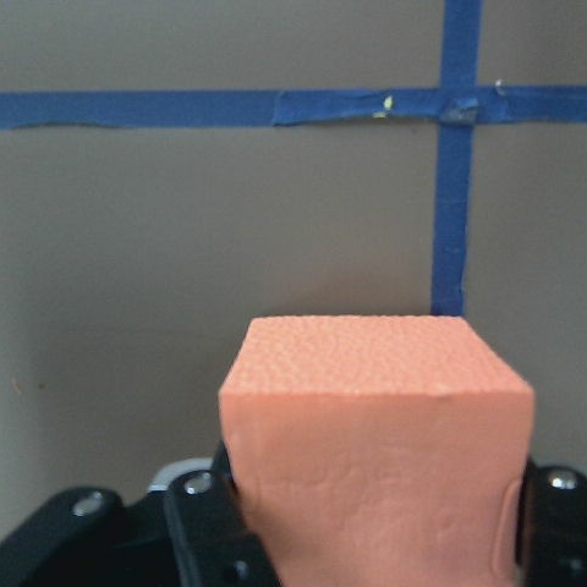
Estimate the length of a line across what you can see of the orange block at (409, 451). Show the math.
True span ~ 5.8 cm
Edges: (229, 451), (527, 451)
Span in pixels = 527 - 229 = 298 px
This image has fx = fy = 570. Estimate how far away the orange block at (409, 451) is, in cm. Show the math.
Depth = focal length * true span / span in pixels = 570 * 5.8 / 298 = 11.1 cm
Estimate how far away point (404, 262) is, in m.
0.16
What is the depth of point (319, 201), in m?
0.16
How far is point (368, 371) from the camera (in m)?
0.12
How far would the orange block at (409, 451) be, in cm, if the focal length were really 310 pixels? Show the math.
Depth = focal length * true span / span in pixels = 310 * 5.8 / 298 = 6.0 cm
